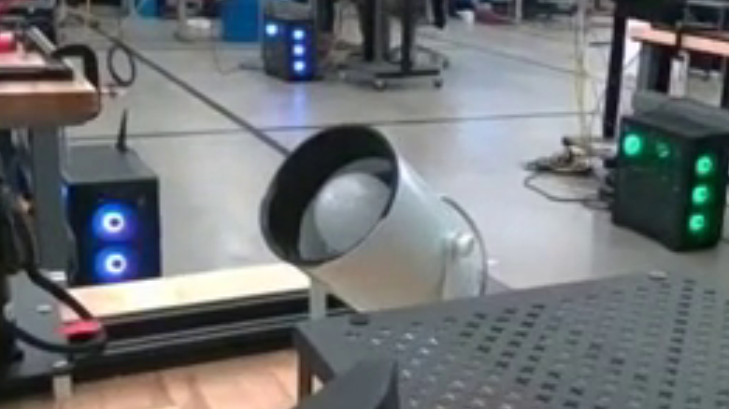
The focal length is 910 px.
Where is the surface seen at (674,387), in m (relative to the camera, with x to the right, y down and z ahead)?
(0.124, 0.073, 0.347)

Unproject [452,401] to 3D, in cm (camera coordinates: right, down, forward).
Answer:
(3.4, 7.4, 33.5)

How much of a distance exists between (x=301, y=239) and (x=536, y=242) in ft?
9.31

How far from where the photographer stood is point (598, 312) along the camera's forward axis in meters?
0.42

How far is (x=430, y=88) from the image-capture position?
549.8 cm

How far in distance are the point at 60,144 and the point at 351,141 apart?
1.41 metres

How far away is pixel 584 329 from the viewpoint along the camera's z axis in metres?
0.40

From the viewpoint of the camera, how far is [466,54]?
19.393 ft

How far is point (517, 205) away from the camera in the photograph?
12.498ft

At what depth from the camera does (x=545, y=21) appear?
5.86 metres

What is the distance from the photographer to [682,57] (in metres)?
3.73

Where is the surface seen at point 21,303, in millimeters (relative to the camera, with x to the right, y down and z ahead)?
(-259, 78, 742)

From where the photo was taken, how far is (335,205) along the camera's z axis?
25.22 inches

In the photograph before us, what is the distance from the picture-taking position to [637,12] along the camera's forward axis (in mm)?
3810
